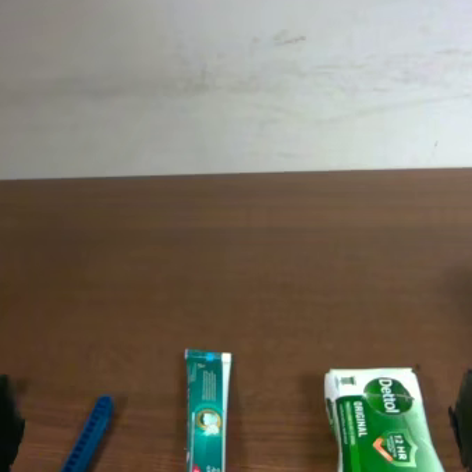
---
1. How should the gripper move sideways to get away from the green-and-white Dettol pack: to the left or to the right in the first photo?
Left
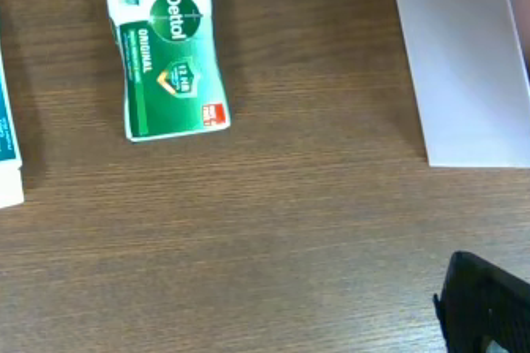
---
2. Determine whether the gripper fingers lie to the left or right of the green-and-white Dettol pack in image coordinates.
Right
